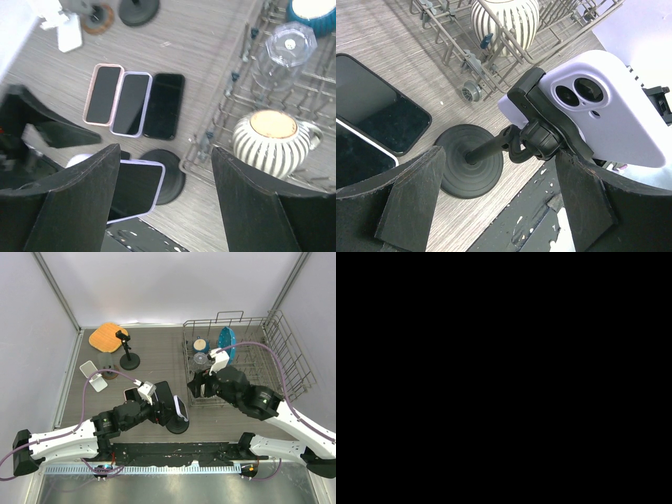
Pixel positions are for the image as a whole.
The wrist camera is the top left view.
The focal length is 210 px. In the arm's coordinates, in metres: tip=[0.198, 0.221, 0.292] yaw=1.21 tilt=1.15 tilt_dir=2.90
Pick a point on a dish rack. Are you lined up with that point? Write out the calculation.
Dish rack: pixel (230, 99)
Going straight down, the gripper lands at: (202, 168)
Error right in the picture ≈ 0.063 m
Error up in the picture ≈ 0.139 m
Picture right, in the arm's axes = (cos(yaw), sin(yaw)) = (cos(1.21), sin(1.21)) = (0.353, 0.936)
Picture up, in the arm's axes = (-sin(yaw), cos(yaw)) = (-0.936, 0.353)
Move = error right × picture right + error up × picture up = 0.063 × (0.353, 0.936) + 0.139 × (-0.936, 0.353) = (-0.108, 0.108) m
New position = tip + move = (0.198, 0.221) + (-0.108, 0.108) = (0.090, 0.329) m
Length of the move = √((-0.108)² + 0.108²) = 0.153 m
Lined up (within 0.02 m)? 0.153 ≥ 0.02, so no
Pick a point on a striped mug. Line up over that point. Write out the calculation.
Striped mug: pixel (273, 141)
Going straight down, the gripper lands at: (202, 168)
Error right in the picture ≈ 0.103 m
Error up in the picture ≈ 0.026 m
Picture right, in the arm's axes = (cos(yaw), sin(yaw)) = (cos(1.21), sin(1.21)) = (0.353, 0.936)
Picture up, in the arm's axes = (-sin(yaw), cos(yaw)) = (-0.936, 0.353)
Move = error right × picture right + error up × picture up = 0.103 × (0.353, 0.936) + 0.026 × (-0.936, 0.353) = (0.012, 0.106) m
New position = tip + move = (0.198, 0.221) + (0.012, 0.106) = (0.210, 0.327) m
Length of the move = √(0.012² + 0.106²) = 0.107 m
Lined up before moving (within 0.02 m)? 0.107 ≥ 0.02, so no
